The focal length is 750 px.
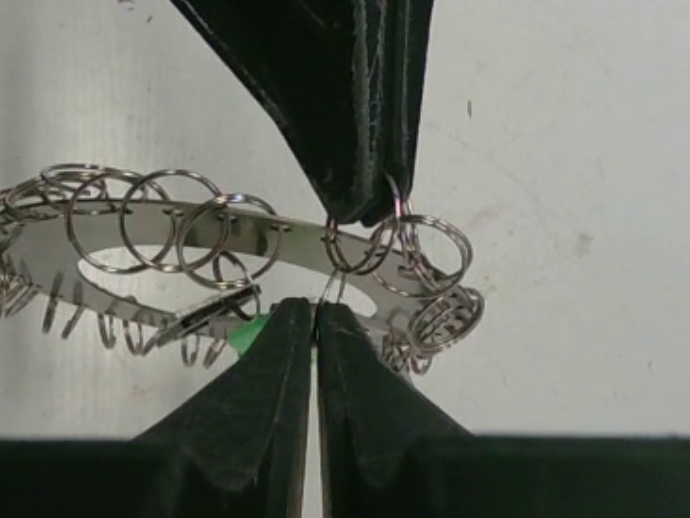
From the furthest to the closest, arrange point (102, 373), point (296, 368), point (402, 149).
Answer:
point (102, 373), point (402, 149), point (296, 368)

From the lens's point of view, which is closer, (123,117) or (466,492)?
(466,492)

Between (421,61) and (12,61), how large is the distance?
306 millimetres

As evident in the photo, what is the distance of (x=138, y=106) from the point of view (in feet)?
1.329

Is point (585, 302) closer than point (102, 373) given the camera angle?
No

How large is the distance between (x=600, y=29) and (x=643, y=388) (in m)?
0.281

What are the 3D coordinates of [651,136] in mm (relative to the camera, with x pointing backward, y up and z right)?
(-590, 98, 244)

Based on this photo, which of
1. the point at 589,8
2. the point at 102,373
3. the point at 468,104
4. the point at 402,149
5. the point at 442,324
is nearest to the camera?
the point at 402,149

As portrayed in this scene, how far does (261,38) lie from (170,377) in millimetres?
264

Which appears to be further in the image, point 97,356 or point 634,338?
point 634,338

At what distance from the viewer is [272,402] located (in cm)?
9.3

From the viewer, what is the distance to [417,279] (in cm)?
18.6

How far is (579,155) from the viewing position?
0.550m

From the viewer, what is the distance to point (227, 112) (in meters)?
0.429

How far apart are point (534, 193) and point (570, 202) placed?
0.032 metres

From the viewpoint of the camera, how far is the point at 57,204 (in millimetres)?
149

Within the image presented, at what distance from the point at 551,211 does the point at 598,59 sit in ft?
0.477

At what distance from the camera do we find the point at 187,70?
0.422 metres

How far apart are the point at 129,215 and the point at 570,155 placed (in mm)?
451

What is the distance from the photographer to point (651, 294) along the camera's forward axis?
55.5cm

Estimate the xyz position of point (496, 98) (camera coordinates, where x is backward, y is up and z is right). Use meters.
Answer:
(-0.524, 0.114, 0.107)

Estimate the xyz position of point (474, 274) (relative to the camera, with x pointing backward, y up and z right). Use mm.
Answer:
(-485, -9, 84)

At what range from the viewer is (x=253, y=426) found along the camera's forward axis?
0.278 feet
